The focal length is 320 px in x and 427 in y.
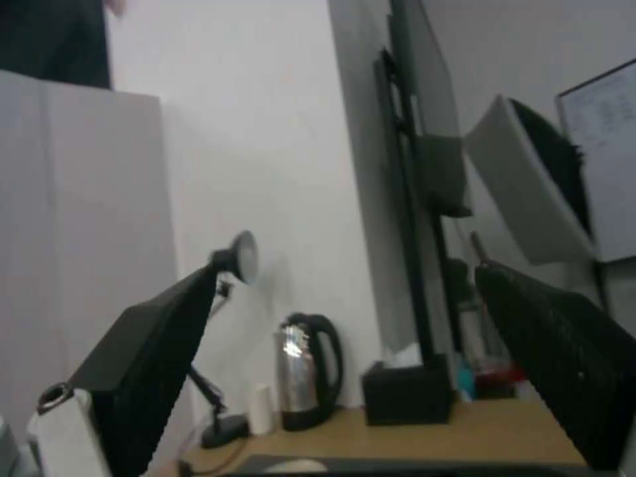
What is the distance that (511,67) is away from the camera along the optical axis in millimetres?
2667

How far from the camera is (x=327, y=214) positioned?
1000 millimetres

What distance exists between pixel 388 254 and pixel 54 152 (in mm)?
1211

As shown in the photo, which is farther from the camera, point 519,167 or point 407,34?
point 519,167

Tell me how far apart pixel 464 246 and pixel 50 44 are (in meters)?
5.036

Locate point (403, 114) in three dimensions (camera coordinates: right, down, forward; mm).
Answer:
(270, -300, 1030)

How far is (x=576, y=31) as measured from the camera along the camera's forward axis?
244.2cm

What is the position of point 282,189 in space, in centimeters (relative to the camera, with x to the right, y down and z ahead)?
(-12.4, -12.6, 108.5)

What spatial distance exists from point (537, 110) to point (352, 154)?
2.387m

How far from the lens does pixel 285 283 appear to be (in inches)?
42.58

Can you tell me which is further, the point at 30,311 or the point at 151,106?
the point at 151,106

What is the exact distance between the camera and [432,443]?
66.5 centimetres

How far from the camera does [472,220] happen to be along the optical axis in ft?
9.040

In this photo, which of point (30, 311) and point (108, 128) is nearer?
point (30, 311)

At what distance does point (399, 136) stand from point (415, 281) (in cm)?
34.7

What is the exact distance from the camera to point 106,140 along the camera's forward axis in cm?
125.1

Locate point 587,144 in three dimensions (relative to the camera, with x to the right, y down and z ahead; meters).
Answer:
(1.807, -0.476, 2.135)

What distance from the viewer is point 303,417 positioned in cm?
88.0

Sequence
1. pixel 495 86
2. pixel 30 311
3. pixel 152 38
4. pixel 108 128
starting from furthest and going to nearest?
pixel 495 86
pixel 152 38
pixel 108 128
pixel 30 311

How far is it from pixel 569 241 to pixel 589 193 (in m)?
0.966

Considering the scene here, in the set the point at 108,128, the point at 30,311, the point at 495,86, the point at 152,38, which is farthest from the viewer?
the point at 495,86

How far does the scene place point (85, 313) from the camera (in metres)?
1.126

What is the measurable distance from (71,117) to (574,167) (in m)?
2.243
